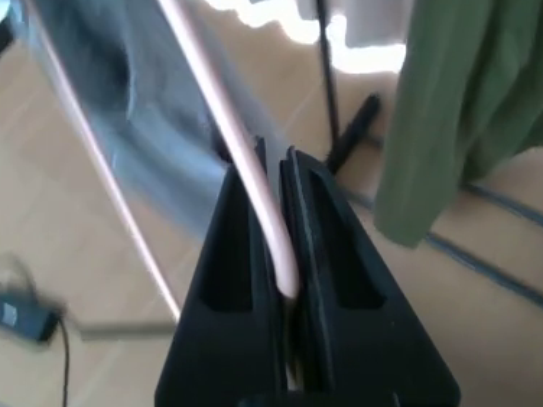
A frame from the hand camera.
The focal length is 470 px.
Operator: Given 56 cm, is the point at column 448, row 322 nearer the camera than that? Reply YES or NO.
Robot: NO.
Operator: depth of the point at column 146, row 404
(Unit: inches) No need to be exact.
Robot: Depth: 44 in.
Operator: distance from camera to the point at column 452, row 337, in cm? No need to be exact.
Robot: I'd say 101 cm.
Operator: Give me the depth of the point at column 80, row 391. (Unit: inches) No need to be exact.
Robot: The depth is 45 in.
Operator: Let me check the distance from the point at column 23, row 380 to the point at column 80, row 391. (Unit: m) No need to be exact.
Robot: Roughly 0.17 m in a straight line.
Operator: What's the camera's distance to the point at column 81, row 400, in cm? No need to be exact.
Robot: 115 cm from the camera.
